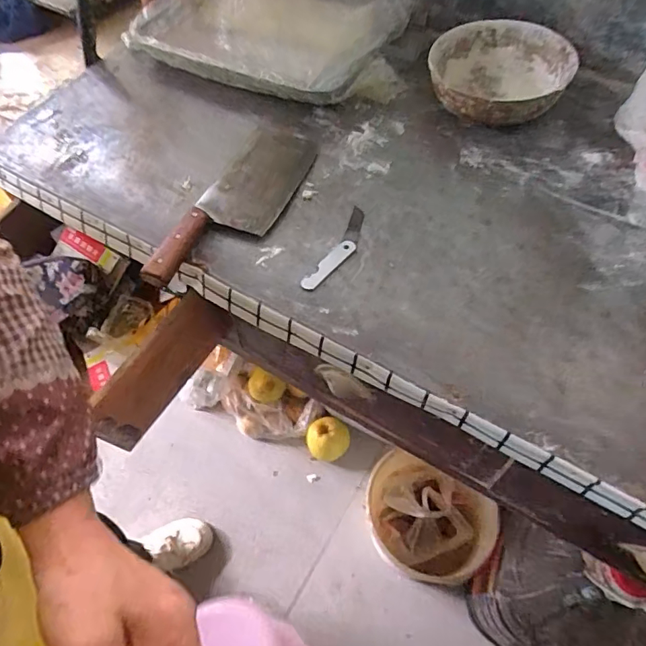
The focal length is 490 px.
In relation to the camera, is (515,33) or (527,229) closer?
(527,229)

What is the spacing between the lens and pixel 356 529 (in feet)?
3.85

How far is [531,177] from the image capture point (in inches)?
25.52

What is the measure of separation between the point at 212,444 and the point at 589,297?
105.0 cm

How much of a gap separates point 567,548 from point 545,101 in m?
0.67

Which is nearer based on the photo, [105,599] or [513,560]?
[105,599]

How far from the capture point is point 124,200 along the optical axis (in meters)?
0.66

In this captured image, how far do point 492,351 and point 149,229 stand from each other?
430mm

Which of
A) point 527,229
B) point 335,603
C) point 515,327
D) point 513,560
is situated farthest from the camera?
point 335,603

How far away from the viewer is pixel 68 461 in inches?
11.64

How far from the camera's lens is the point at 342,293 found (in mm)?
562

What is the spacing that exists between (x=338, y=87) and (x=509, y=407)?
0.49 metres

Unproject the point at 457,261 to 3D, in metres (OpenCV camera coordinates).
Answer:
(0.156, -0.072, 0.576)

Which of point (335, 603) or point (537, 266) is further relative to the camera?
point (335, 603)

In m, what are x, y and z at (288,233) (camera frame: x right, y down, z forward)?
(-0.043, -0.110, 0.608)

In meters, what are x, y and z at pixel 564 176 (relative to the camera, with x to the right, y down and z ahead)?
(0.318, -0.193, 0.651)

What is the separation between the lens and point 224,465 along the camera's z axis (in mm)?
1314

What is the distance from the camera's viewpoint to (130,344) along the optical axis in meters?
0.72

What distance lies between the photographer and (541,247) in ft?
1.94

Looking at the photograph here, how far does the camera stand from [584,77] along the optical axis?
0.77 m

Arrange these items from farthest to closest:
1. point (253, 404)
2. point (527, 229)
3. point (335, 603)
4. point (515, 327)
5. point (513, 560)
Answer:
point (253, 404), point (335, 603), point (513, 560), point (527, 229), point (515, 327)

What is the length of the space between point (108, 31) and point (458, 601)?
1.30m

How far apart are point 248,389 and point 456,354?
35.58 inches
